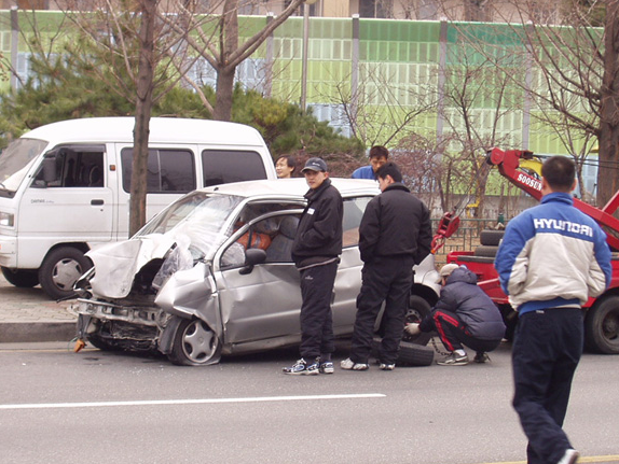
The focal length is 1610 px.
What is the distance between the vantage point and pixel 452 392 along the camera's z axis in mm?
13666

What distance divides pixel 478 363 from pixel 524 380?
7.57 meters

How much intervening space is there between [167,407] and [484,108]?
2482 inches

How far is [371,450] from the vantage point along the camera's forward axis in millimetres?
10251

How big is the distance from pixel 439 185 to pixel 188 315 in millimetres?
19845

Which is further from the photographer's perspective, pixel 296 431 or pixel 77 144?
pixel 77 144

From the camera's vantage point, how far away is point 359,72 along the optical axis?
73402mm

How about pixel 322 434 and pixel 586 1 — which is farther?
pixel 586 1

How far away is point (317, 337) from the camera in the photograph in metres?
14.5

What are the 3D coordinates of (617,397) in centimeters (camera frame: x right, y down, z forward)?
(260, 140, 1364)

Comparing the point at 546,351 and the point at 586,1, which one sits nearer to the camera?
the point at 546,351

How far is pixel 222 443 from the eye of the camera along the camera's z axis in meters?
10.4

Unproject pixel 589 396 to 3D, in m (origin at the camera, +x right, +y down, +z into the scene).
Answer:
(2.37, 1.40, 13.68)

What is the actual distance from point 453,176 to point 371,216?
21.5 m

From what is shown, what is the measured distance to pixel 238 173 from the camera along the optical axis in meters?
22.2

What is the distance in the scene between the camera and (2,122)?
90.0 feet

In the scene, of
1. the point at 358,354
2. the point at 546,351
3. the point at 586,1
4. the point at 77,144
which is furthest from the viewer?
the point at 586,1

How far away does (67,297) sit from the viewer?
64.4 feet

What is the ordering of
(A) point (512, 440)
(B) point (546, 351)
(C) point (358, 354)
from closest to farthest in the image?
(B) point (546, 351) → (A) point (512, 440) → (C) point (358, 354)

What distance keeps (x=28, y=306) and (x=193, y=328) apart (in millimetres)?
5582

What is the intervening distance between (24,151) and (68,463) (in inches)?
495

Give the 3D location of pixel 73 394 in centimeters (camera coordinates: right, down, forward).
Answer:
(-185, 128, 1267)

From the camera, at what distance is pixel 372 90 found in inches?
2529
